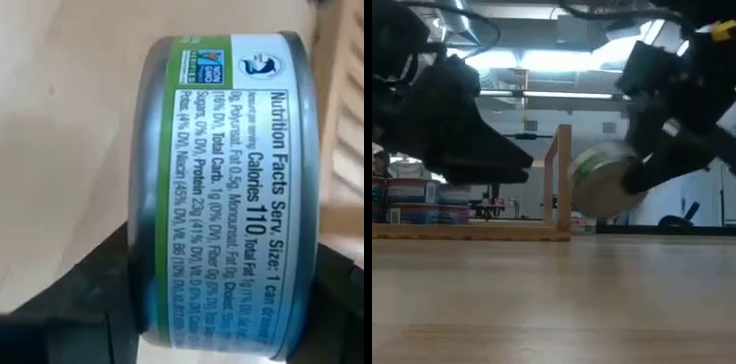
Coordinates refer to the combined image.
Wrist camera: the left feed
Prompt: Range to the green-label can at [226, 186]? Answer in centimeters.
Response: 7.7 cm

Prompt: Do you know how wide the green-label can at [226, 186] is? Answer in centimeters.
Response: 3.8 cm

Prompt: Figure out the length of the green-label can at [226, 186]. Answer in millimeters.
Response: 74 mm

